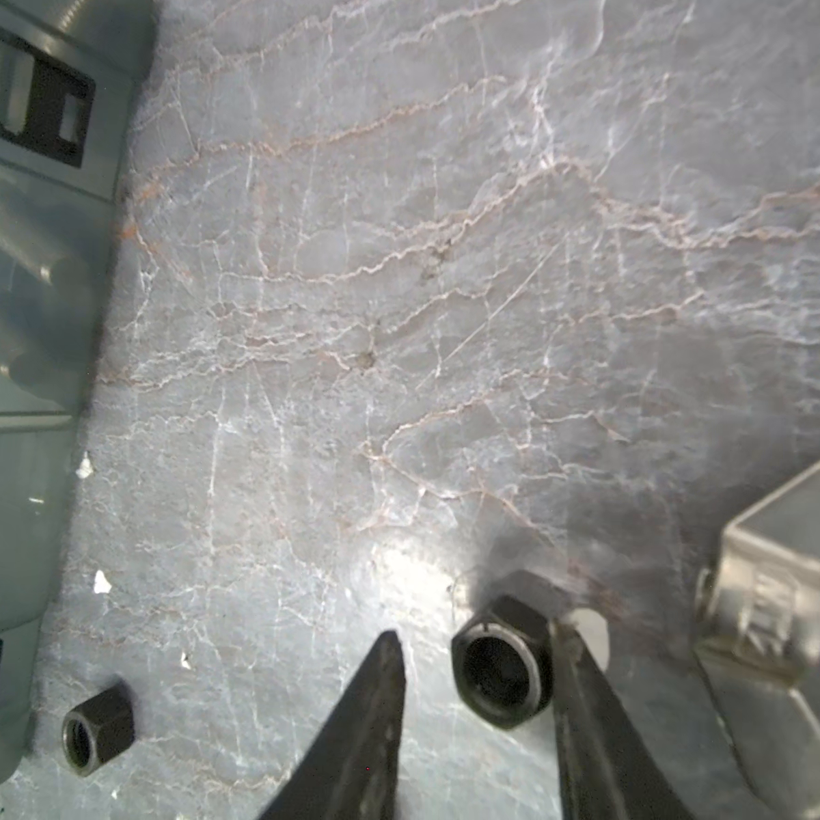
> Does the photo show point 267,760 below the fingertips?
yes
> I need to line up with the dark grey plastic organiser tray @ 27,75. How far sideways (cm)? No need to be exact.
left by 12
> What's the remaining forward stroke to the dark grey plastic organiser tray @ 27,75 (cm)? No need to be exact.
9
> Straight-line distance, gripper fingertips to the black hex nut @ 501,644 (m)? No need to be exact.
0.01
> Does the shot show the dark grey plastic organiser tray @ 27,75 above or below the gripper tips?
above
